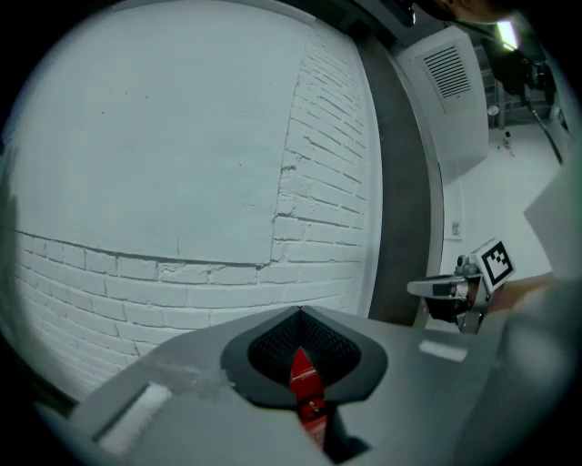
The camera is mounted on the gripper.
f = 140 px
Is it the spot at pixel [315, 116] or the spot at pixel [186, 322] that's closer to the camera? Use a full sentence.
Depth-wise, of the spot at pixel [315, 116] and the spot at pixel [186, 322], the nearer is the spot at pixel [186, 322].
Is it the spot at pixel [367, 290] or the spot at pixel [260, 248] that's closer to the camera? Use a full sentence.
Depth-wise, of the spot at pixel [367, 290] and the spot at pixel [260, 248], the nearer is the spot at pixel [260, 248].
Is it the spot at pixel [368, 146] or the spot at pixel [325, 124] that's closer to the camera? Use a full sentence.
Depth-wise, of the spot at pixel [368, 146] and the spot at pixel [325, 124], the nearer is the spot at pixel [325, 124].
